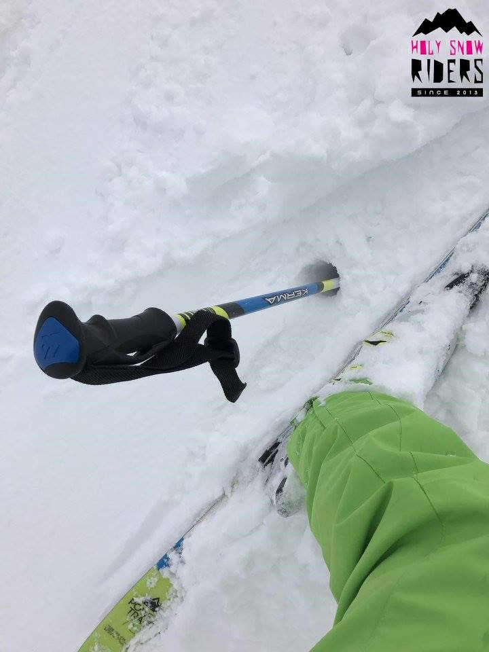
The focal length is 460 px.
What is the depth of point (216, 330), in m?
0.43
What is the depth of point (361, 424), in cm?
43.7
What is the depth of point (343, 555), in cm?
33.5
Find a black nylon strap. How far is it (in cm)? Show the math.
Position in the image: (182, 356)
Endpoints: (73, 377), (236, 347)
Size in the image = √((236 − 73)² + (377 − 347)²) = 166 px
Real size ≈ 15.0 cm
Depth = focal length × real size ÷ size in the image = 460 × 15.0 ÷ 166 = 41.6 cm
